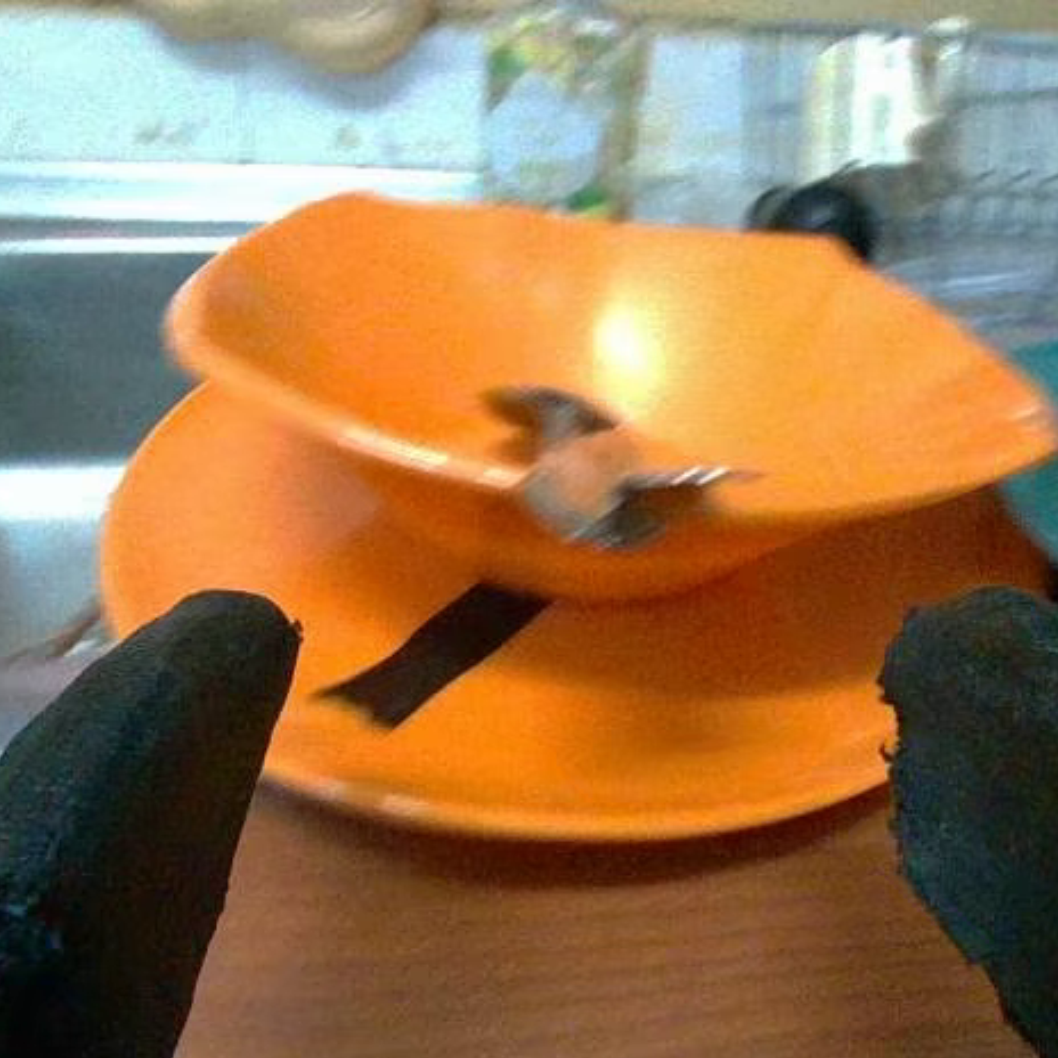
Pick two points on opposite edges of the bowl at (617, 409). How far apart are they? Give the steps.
Real size: about 15.1 cm
Endpoints: (187, 368), (1050, 452)
Apparent size = sqrt((1050 - 187)^2 + (452 - 368)^2) = 867 px
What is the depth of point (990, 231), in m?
0.478
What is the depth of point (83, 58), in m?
0.549
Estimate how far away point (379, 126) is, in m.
0.572
